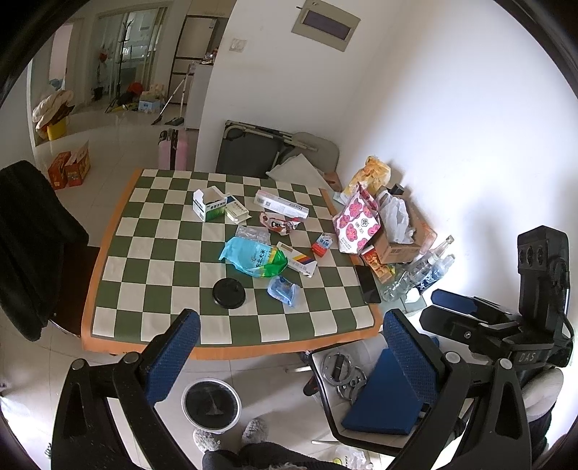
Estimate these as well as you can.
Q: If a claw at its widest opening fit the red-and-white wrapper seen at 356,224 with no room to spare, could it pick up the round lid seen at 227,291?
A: yes
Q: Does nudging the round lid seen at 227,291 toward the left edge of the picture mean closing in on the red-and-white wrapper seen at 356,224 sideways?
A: no
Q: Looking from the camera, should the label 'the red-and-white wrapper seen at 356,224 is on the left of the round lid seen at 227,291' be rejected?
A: yes
